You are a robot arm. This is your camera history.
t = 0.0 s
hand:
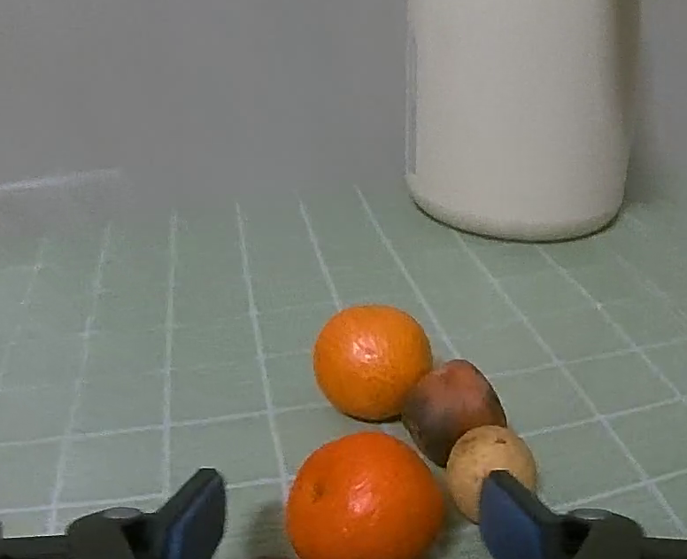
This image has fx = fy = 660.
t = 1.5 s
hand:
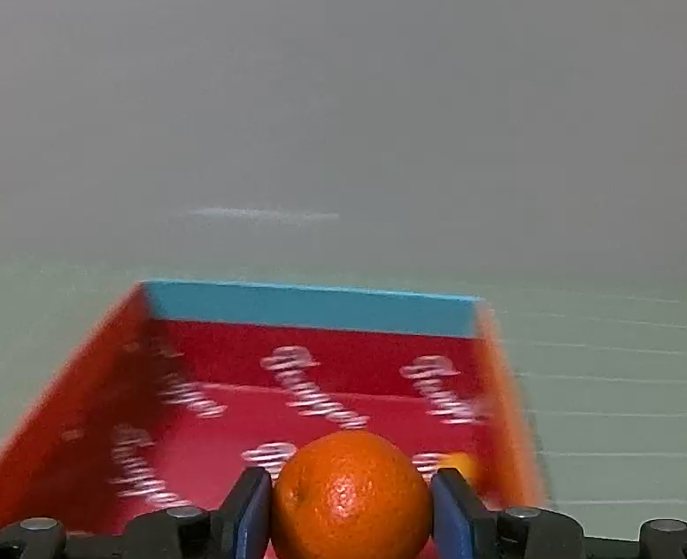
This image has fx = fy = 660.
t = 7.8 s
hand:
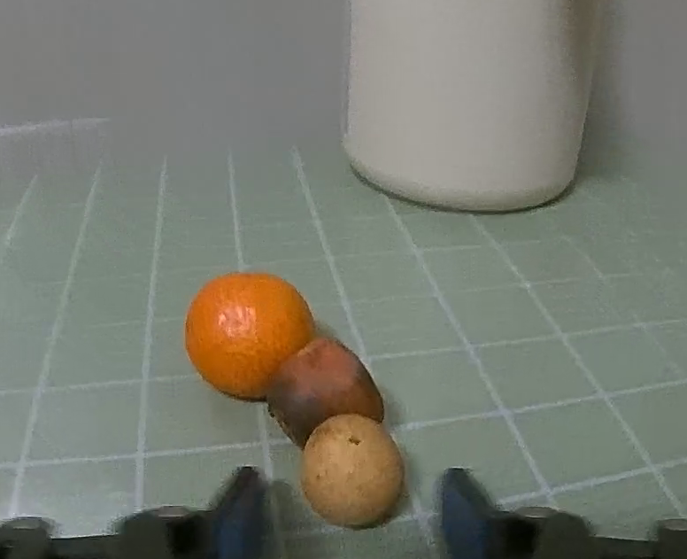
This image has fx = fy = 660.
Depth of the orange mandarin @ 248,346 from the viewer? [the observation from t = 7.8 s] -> Approximately 18.1 cm.
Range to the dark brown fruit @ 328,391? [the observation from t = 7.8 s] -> The camera is 16.4 cm from the dark brown fruit @ 328,391.
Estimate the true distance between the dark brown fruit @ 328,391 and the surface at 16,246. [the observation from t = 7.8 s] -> Just about 19.5 cm.
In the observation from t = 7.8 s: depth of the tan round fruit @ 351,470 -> Approximately 14.7 cm.
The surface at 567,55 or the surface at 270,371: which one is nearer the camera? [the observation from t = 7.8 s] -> the surface at 270,371
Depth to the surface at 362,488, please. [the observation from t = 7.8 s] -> Maybe 14.7 cm.
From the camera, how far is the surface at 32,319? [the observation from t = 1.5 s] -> It's roughly 38.8 cm from the lens.
